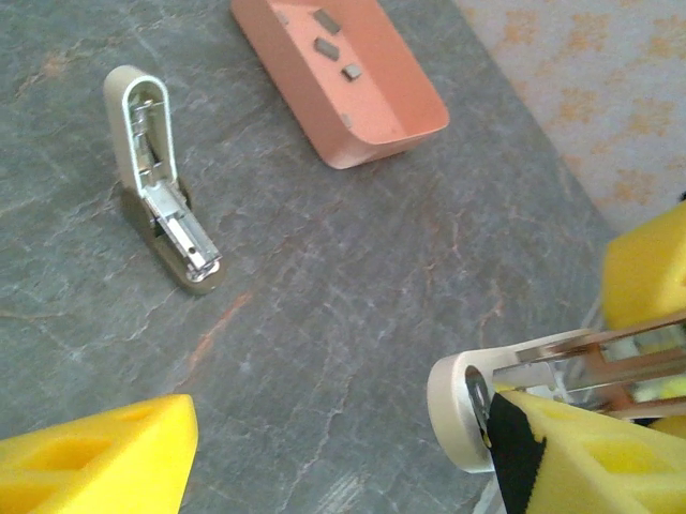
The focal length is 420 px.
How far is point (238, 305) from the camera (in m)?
0.237
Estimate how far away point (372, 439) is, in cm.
24.9
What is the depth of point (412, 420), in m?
0.270
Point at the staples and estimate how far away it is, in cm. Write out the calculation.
Location: (328, 45)
Edge pixels: (314, 41), (339, 56)
Apparent span = √((339 − 314)² + (56 − 41)²) = 29 px
Real span ≈ 2.5 cm
Depth = focal length × real span ÷ apparent span = 420 × 2.5 ÷ 29 = 36.2 cm
